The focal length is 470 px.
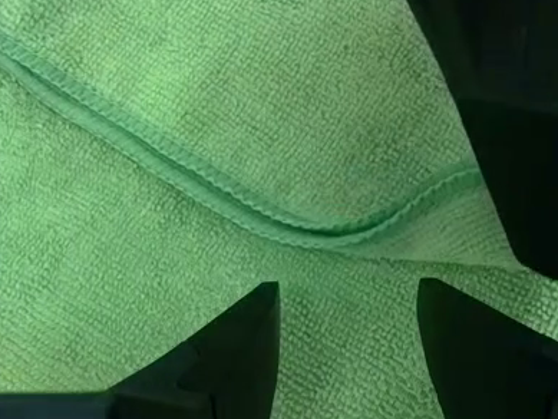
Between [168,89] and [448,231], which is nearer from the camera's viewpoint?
[448,231]

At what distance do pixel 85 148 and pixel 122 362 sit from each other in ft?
0.210

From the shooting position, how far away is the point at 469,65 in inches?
2.81

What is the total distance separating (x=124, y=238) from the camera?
0.136 m

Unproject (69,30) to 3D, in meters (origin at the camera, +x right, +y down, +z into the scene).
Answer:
(-0.067, -0.057, 0.153)

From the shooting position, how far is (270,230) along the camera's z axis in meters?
0.130

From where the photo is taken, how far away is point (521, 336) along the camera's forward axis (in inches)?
2.81

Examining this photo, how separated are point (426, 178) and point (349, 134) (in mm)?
26

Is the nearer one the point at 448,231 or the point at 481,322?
the point at 481,322

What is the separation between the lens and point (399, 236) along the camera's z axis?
0.413ft

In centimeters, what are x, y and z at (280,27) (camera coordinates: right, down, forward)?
(0.1, -5.8, 15.0)

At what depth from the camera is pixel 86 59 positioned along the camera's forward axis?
0.491ft

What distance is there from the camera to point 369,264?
128 millimetres

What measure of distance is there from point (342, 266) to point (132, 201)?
0.210ft

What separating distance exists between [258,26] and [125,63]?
0.044 metres

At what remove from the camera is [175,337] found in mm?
126

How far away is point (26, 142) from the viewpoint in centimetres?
14.4

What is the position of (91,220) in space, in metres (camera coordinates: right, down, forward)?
(-0.054, 0.003, 0.138)

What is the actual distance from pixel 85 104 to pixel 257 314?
0.314ft

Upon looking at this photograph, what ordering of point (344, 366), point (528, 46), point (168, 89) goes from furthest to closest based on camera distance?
1. point (168, 89)
2. point (344, 366)
3. point (528, 46)

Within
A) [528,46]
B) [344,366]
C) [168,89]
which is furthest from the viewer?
[168,89]

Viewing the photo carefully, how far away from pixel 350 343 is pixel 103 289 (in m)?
0.070

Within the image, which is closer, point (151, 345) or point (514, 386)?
point (514, 386)
